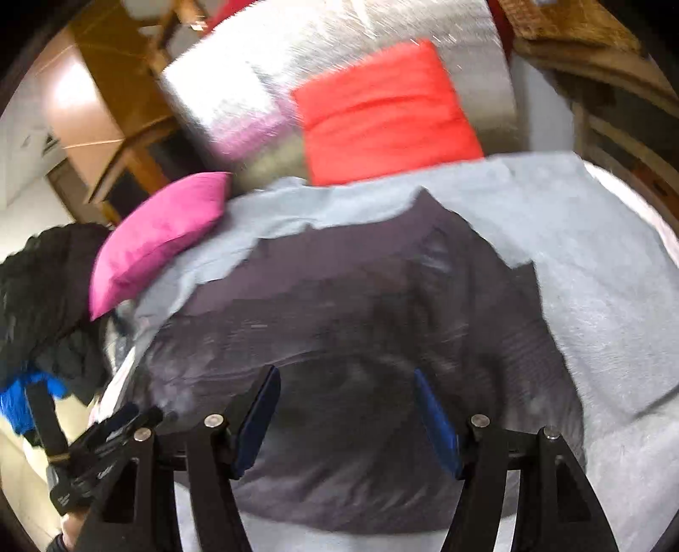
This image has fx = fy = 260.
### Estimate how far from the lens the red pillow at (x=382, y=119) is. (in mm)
456 mm, roughly.

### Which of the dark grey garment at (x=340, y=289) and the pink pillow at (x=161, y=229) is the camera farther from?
The pink pillow is deeper.

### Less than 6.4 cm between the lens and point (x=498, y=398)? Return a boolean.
False

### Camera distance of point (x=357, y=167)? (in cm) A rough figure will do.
About 49 cm.

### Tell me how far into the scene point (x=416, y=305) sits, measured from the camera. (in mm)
Approximately 196 mm.

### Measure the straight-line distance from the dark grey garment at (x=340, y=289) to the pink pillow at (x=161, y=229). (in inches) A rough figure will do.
Around 14 in, point to point.

